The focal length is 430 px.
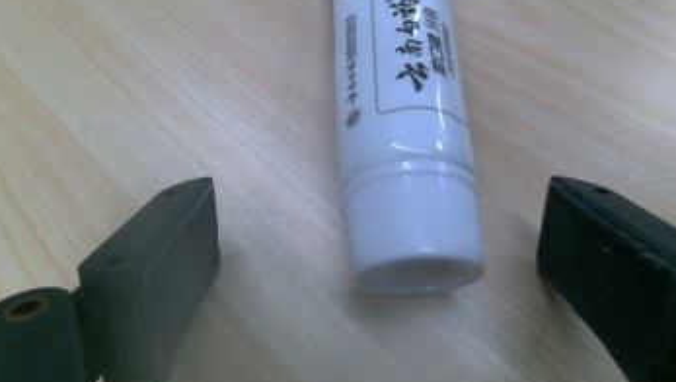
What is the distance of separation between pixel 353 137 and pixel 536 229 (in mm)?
54

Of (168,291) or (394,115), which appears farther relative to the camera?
(394,115)

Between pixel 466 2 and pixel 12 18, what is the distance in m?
0.160

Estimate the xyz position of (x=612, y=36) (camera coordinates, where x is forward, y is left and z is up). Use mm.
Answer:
(137, -91, 51)

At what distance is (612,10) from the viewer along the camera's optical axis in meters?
0.142

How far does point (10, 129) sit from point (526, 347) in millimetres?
152

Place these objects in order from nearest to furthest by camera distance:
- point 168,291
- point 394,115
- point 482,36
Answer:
1. point 168,291
2. point 394,115
3. point 482,36

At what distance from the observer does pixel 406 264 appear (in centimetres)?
8.0

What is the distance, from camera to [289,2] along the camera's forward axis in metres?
0.147

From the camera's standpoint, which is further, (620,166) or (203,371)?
(620,166)

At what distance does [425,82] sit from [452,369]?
0.207ft

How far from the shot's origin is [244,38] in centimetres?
14.0

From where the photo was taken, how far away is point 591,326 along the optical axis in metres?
0.075

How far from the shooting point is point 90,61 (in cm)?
13.7

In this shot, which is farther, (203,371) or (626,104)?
(626,104)

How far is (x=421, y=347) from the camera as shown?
0.096 m

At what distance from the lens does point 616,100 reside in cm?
12.5

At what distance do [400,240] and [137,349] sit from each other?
47 mm

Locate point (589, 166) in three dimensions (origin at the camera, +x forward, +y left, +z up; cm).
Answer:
(11.5, -6.9, 0.7)

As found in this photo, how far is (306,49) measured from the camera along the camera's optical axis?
0.136m

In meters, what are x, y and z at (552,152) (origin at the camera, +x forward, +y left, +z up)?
(0.117, -0.060, 0.011)

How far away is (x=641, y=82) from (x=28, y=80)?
0.631ft

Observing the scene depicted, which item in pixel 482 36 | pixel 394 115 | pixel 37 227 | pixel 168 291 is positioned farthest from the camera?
pixel 482 36
